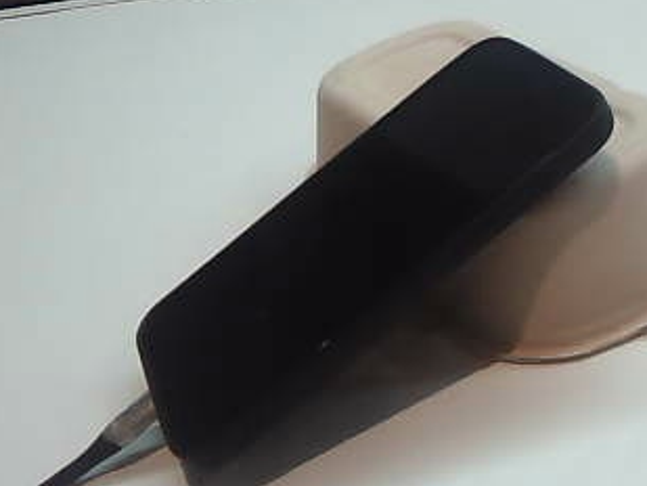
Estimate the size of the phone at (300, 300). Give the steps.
Real size ≈ 16.3 cm
Edge pixels: (164, 431), (549, 61)
Size in pixels = √((549 - 164)² + (431 - 61)²) = 534 px
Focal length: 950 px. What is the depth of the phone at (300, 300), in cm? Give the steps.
Depth = focal length · real size / size in pixels = 950 · 16.3 / 534 = 29.0 cm
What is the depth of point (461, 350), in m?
0.314
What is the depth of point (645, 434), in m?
0.272
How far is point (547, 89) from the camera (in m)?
0.295
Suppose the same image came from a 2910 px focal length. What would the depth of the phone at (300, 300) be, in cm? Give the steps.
Depth = focal length · real size / size in pixels = 2910 · 16.3 / 534 = 88.8 cm
